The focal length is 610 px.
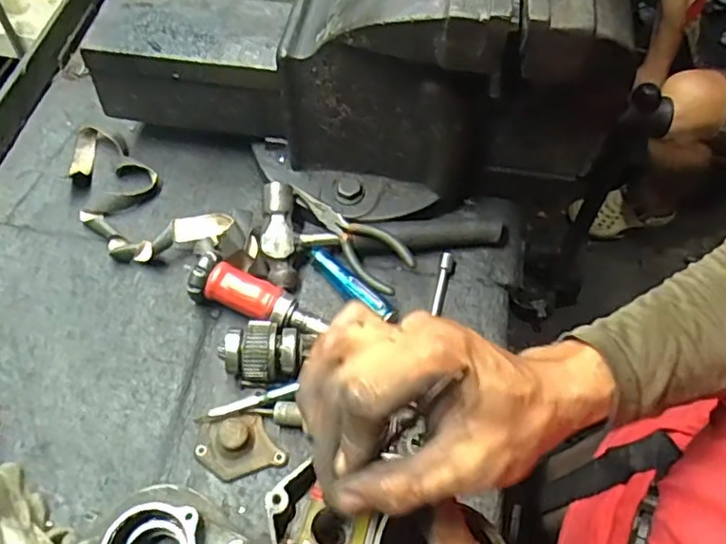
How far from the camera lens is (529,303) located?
4.953 feet

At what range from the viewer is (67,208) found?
680 millimetres

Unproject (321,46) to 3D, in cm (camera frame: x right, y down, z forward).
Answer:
(-3.5, -19.1, 51.0)

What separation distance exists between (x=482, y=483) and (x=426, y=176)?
1.368ft

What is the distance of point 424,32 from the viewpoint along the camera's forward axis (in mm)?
451

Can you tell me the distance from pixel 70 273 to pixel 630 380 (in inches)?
21.29

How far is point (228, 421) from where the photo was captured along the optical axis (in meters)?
0.540

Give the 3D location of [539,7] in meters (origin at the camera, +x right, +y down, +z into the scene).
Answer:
(0.127, -0.191, 0.433)

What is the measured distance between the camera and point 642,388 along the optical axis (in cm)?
32.4

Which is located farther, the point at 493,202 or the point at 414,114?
the point at 493,202

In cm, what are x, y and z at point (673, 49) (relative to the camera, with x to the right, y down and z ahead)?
(85.0, -61.0, 165.7)

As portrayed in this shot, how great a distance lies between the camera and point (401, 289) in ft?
2.041

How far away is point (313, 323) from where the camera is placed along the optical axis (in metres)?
0.584

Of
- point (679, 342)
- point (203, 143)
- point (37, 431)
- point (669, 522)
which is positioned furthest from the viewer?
point (203, 143)

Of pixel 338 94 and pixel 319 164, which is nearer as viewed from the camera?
pixel 338 94

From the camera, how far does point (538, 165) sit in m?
0.632

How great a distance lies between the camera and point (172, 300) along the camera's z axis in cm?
61.7

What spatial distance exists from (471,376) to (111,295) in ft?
1.489

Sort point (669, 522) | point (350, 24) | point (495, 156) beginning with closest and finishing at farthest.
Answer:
point (669, 522) → point (350, 24) → point (495, 156)

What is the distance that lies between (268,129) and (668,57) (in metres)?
1.438

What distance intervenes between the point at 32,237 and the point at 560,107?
55.6 centimetres

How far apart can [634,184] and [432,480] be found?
1.558 metres

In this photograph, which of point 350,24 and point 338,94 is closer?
point 350,24
